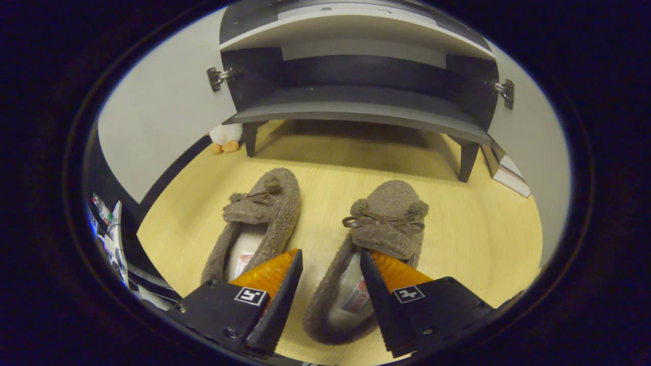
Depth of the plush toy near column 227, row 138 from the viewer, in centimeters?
approximately 36.4 centimeters
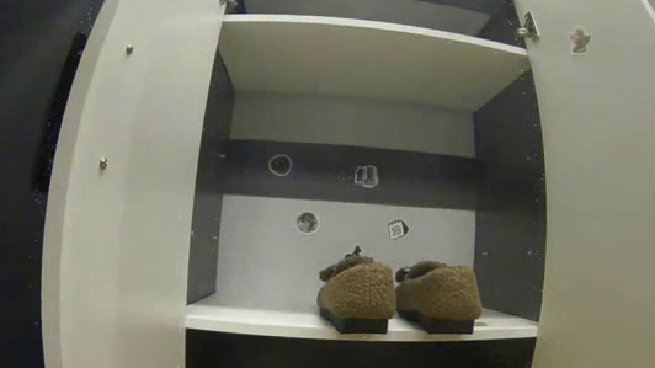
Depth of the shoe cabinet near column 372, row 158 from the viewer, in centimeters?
approximately 77.0 centimeters
